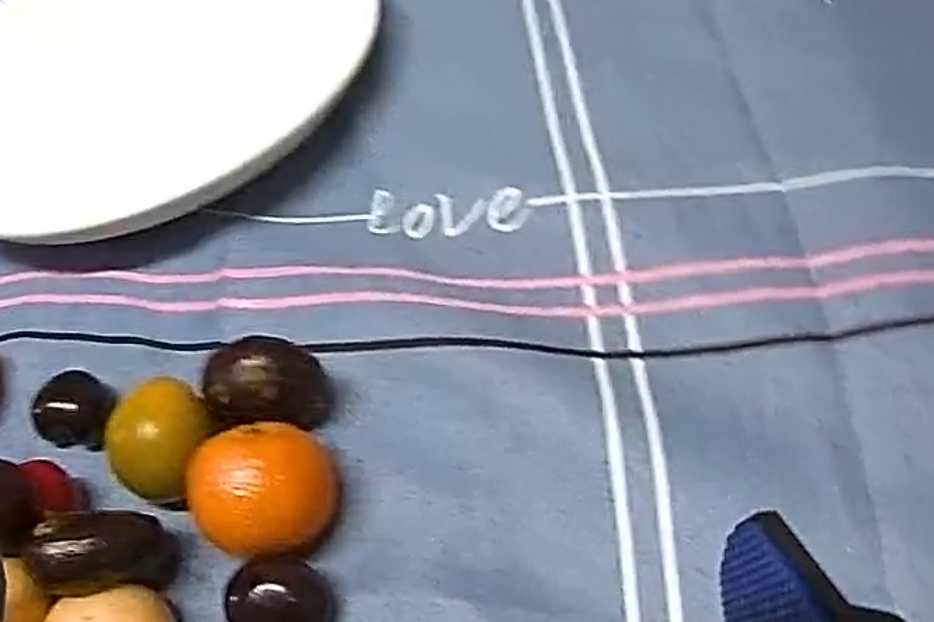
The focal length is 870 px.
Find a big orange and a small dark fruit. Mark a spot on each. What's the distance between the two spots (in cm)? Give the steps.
Big orange: pixel (256, 486), depth ~ 25.1 cm
Small dark fruit: pixel (280, 605), depth ~ 24.1 cm
Difference in the image plane ~ 3.5 cm
Depth difference = 25.1 - 24.1 = 1.0 cm
Total distance = sqrt(difference in the image plane**2 + depth difference**2) = sqrt(3.5**2 + 1.0**2) = 3.6 cm
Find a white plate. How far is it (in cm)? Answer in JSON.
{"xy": [163, 61], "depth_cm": 44.7}
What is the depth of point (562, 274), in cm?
31.9
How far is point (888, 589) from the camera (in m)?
0.216
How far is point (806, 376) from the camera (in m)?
0.267
